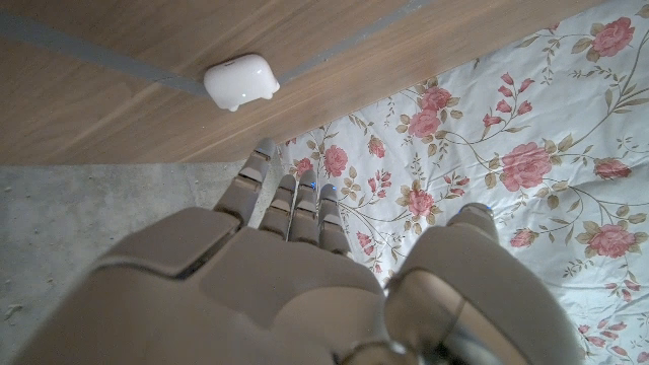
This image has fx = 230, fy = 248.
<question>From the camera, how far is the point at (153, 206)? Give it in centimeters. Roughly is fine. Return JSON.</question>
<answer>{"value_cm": 37}</answer>
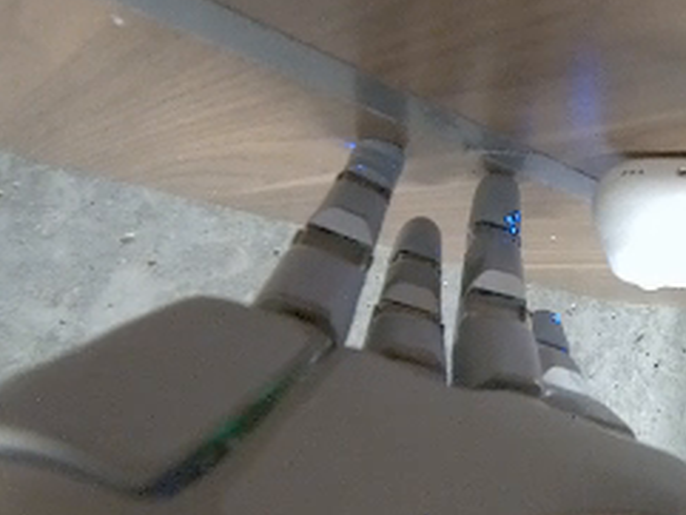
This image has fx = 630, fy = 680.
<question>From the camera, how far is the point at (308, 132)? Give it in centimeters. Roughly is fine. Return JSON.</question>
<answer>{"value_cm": 19}</answer>
